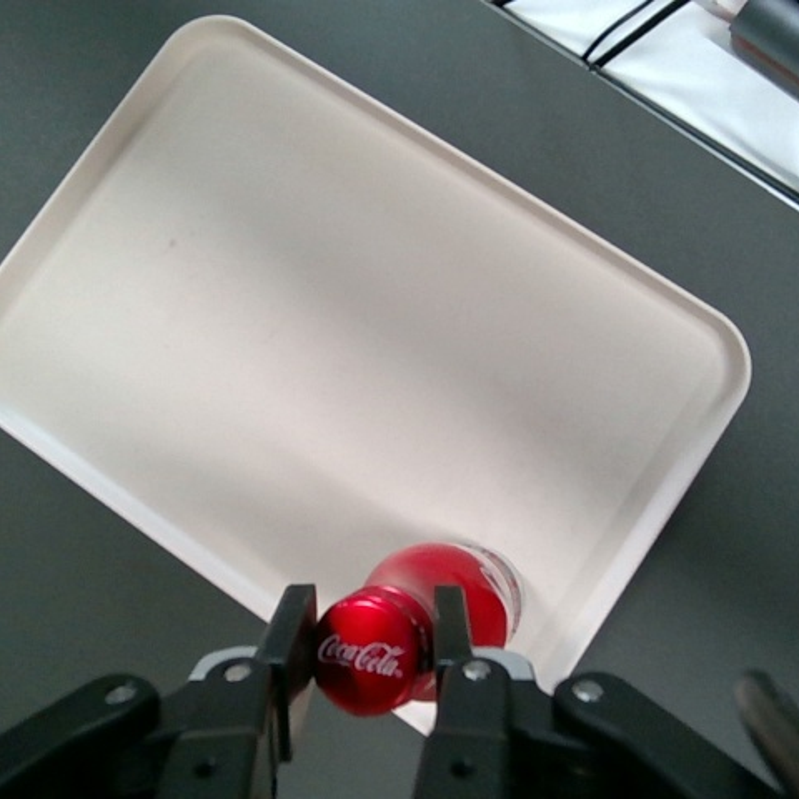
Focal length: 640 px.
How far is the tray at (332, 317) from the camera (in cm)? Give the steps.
Physical size: about 38.2 cm
Edge pixels: (55, 193), (641, 559)
Apparent size = sqrt((641 - 55)^2 + (559 - 193)^2) = 691 px
Distance = focal length * physical size / apparent size = 640 * 38.2 / 691 = 35.4 cm
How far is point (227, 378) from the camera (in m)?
0.354
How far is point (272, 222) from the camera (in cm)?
36.3
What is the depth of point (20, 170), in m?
0.371
